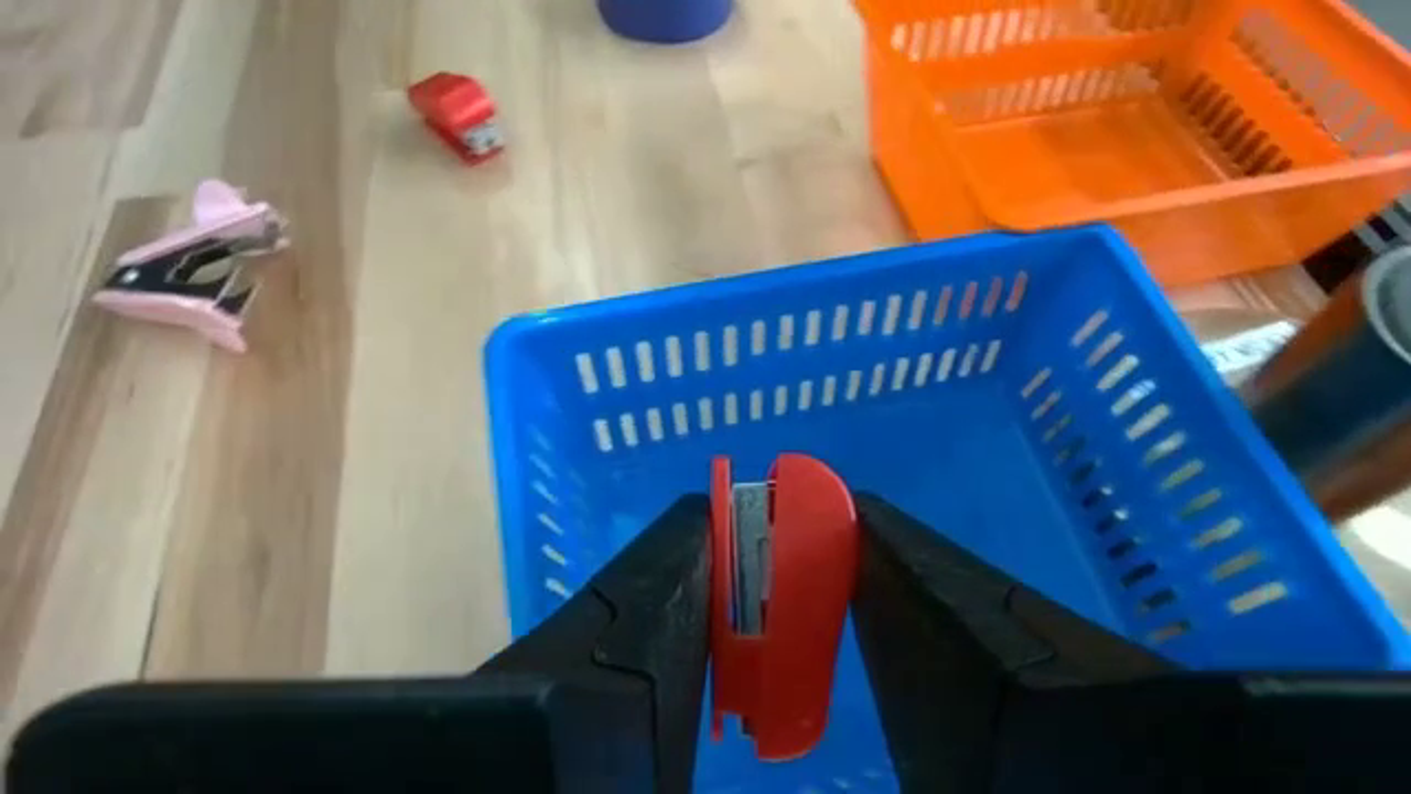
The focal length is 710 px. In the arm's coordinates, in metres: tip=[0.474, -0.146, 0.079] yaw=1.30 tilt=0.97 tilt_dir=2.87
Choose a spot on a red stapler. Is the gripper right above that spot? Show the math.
Red stapler: pixel (777, 578)
Spot straight below the gripper: (787, 518)
Error right in the picture: about -0.004 m
Error up in the picture: about -0.013 m
Picture right, in the arm's axes = (cos(yaw), sin(yaw)) = (cos(1.30), sin(1.30)) = (0.267, 0.964)
Picture up, in the arm's axes = (-sin(yaw), cos(yaw)) = (-0.964, 0.267)
Move = error right * picture right + error up * picture up = -0.004 * (0.267, 0.964) + (-0.013) * (-0.964, 0.267) = (0.011, -0.007) m
Goal = tip + move = (0.474, -0.146) + (0.011, -0.007) = (0.485, -0.153) m
Length of the move = sqrt(0.011^2 + (-0.007)^2) = 0.013 m
Lined up (within 0.02 m)? 0.013 < 0.02, so yes
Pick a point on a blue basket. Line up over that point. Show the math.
Blue basket: pixel (927, 356)
Spot straight below the gripper: (787, 518)
Error right in the picture: about 0.046 m
Error up in the picture: about 0.075 m
Picture right, in the arm's axes = (cos(yaw), sin(yaw)) = (cos(1.30), sin(1.30)) = (0.267, 0.964)
Picture up, in the arm's axes = (-sin(yaw), cos(yaw)) = (-0.964, 0.267)
Move = error right * picture right + error up * picture up = 0.046 * (0.267, 0.964) + 0.075 * (-0.964, 0.267) = (-0.060, 0.064) m
Goal = tip + move = (0.474, -0.146) + (-0.060, 0.064) = (0.414, -0.082) m
Length of the move = sqrt((-0.060)^2 + 0.064^2) = 0.088 m
Already lined up (within 0.02 m)? 0.088 >= 0.02, so no
